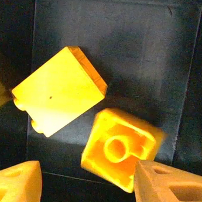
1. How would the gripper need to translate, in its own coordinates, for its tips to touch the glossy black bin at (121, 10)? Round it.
Right 0.02m / up 0.05m / forward 0.07m
